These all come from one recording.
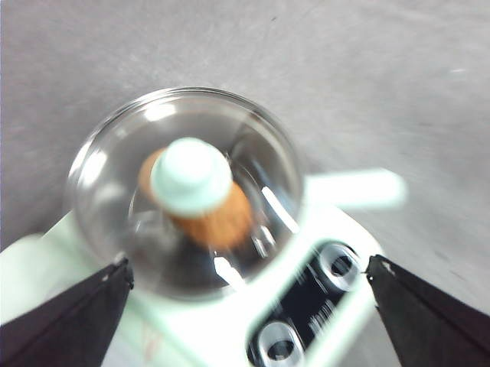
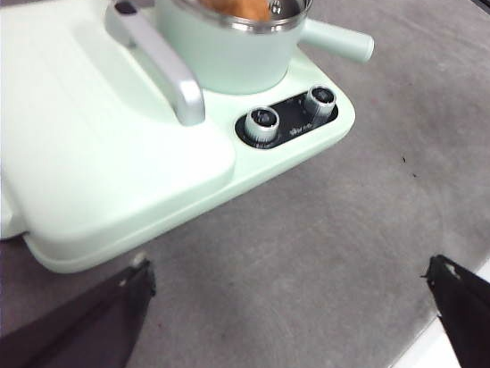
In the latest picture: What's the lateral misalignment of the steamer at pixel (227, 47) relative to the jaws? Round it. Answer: 6 centimetres to the left.
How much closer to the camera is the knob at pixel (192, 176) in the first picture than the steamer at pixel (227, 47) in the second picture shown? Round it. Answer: 18 centimetres.
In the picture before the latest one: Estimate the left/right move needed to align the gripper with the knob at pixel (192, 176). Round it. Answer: 3 centimetres to the left.
